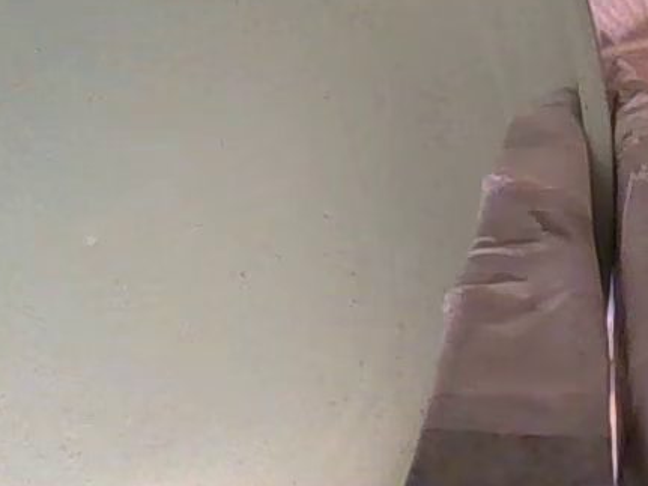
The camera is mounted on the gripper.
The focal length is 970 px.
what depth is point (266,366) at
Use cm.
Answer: 17.9 cm.
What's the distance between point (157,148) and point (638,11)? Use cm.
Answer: 28.9 cm.
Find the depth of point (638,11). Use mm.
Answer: 410 mm.
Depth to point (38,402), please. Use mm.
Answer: 200 mm.
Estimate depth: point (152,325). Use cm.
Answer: 19.1 cm.
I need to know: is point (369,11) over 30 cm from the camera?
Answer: No.
